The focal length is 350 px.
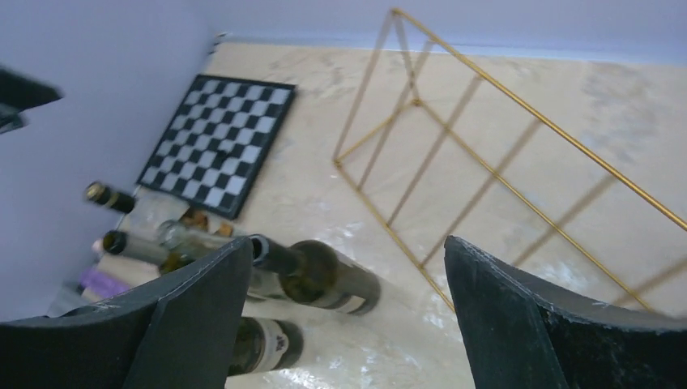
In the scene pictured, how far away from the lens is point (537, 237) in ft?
1.65

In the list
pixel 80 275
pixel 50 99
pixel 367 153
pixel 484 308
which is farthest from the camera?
pixel 80 275

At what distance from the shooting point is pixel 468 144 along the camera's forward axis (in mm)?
591

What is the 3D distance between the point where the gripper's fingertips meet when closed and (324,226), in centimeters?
48.2

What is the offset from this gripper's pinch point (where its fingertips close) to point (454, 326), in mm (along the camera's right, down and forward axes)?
(151, 154, 350)

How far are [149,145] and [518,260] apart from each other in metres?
0.85

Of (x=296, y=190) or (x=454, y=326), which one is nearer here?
(x=454, y=326)

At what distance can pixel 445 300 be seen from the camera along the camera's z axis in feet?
1.65

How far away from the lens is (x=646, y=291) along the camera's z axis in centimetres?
43.8

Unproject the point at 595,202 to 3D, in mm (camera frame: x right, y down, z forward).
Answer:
(348, 4, 493)

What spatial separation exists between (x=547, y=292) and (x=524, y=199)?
0.49m

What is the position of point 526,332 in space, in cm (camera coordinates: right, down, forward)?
(4.1, 3.1, 8.0)

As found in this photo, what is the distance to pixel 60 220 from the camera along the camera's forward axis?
0.75 m

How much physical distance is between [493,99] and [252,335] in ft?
1.74

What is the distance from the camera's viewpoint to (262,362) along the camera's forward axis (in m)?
0.46

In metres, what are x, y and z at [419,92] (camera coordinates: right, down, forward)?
(0.130, -0.200, 0.661)

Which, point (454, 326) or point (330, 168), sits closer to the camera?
point (454, 326)

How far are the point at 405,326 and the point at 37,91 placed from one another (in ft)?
1.75

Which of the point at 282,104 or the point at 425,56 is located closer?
the point at 425,56

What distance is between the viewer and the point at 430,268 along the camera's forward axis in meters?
0.54

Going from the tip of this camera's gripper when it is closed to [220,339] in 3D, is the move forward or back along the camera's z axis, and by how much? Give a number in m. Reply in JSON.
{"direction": "back", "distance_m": 0.038}

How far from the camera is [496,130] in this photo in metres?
0.58

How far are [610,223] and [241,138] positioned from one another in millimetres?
665

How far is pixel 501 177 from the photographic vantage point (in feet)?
1.81

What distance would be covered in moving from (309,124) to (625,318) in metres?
0.70

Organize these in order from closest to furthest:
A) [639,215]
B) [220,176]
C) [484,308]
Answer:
[484,308], [639,215], [220,176]

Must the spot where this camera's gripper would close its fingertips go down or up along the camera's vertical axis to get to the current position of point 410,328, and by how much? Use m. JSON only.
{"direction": "down", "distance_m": 0.164}
